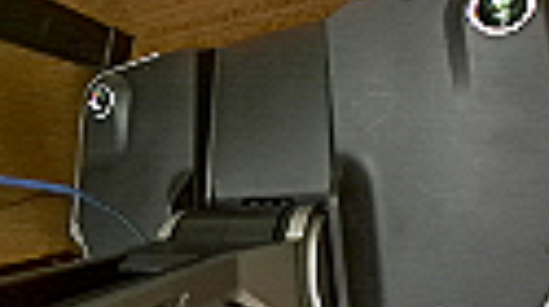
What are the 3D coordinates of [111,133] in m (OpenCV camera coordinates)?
(-0.250, -0.030, 0.596)

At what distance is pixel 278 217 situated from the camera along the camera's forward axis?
37.8cm

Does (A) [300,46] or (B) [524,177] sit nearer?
(B) [524,177]

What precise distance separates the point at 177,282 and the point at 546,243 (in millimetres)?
327

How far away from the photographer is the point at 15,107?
1.014 meters

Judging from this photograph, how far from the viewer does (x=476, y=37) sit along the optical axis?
40.8 centimetres

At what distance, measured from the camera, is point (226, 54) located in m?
0.587

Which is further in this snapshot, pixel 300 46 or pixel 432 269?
pixel 300 46

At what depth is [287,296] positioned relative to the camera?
33.4 centimetres

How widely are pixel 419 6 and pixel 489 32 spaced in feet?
0.248

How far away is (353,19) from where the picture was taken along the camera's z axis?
0.463 m

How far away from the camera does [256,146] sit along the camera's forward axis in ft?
1.730

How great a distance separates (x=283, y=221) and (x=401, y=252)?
0.128 meters

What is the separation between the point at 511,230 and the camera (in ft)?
1.242

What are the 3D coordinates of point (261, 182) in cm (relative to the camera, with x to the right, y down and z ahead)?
(-1.7, 3.7, 51.3)

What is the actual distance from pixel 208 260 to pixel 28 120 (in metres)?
0.972

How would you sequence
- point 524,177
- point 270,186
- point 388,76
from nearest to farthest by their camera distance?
point 524,177 < point 388,76 < point 270,186

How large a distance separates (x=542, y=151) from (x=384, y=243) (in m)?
0.166

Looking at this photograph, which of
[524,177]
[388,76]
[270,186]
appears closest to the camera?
[524,177]

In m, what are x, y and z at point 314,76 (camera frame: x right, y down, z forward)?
(0.051, -0.100, 0.516)

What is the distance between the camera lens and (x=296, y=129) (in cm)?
50.8

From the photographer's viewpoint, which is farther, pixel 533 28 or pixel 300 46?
pixel 300 46

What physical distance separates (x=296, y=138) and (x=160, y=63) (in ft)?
0.788
